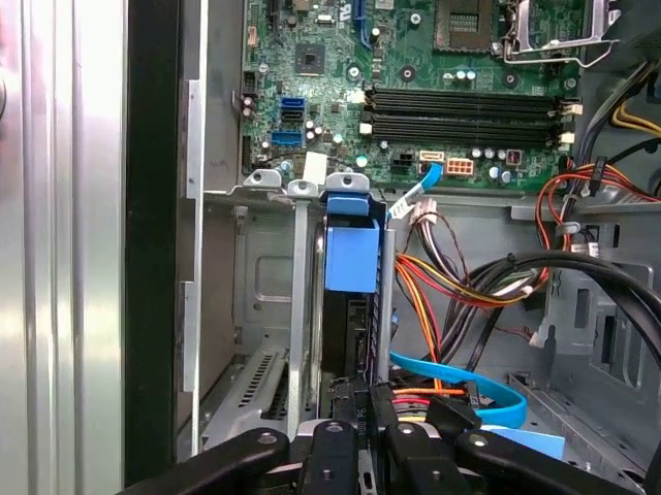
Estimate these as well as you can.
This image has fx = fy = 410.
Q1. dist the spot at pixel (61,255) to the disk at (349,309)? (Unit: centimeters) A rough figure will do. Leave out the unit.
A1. 28

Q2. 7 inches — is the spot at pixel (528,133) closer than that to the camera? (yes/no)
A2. no

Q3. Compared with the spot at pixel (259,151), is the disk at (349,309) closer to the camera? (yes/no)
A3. yes

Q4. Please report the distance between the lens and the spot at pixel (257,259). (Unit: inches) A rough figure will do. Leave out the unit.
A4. 13

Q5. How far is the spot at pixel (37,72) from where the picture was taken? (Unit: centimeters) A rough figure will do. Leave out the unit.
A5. 32

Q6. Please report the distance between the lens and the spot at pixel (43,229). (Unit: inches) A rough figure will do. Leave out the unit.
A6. 13

